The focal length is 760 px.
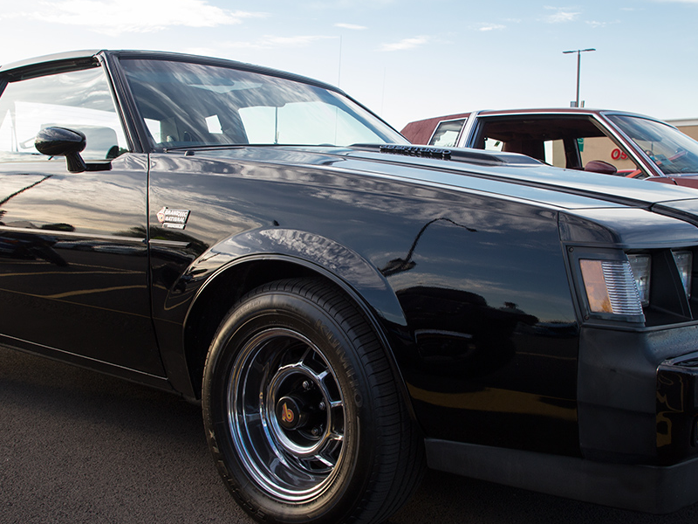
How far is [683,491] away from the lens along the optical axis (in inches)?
71.4

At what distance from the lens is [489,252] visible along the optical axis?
1.94 metres

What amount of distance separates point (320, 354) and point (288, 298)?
0.62 ft

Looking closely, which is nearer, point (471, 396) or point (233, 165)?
point (471, 396)

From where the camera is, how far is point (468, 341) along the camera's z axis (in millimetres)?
1949

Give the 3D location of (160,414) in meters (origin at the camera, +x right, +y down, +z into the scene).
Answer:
(-0.87, 0.71, 3.56)

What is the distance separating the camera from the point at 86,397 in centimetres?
381

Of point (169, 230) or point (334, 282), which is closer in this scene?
point (334, 282)

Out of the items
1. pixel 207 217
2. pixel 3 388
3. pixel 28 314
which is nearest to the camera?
pixel 207 217

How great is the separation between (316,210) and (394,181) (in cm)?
25

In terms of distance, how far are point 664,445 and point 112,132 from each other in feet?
7.48

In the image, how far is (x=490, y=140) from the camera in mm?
5741

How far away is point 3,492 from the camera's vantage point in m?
2.65

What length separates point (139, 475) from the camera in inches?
111

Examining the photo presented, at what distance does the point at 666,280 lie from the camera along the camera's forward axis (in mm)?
1951

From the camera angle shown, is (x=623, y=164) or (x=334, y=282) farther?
(x=623, y=164)

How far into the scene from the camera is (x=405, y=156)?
9.17ft

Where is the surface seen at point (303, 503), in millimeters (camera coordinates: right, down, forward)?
(-137, 720, 2298)

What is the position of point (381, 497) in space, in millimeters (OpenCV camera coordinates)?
(91, 647, 2117)

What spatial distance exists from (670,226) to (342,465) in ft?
3.66

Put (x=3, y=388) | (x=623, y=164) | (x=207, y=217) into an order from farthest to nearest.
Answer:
(x=623, y=164) → (x=3, y=388) → (x=207, y=217)

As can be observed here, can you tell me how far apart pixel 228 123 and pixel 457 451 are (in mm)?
1670

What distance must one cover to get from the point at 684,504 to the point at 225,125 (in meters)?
2.10
